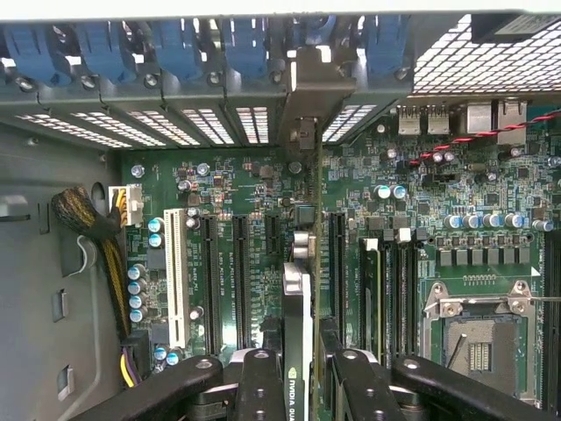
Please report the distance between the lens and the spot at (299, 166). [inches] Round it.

Somewhere near 9 in.

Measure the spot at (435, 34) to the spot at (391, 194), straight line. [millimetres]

118 mm

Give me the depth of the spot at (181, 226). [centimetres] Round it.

The camera is 21 cm from the spot at (181, 226).

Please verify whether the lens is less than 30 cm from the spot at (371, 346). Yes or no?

yes

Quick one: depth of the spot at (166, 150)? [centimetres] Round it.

Approximately 22 cm.

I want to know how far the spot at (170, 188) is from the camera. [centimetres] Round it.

Somewhere near 22 cm.

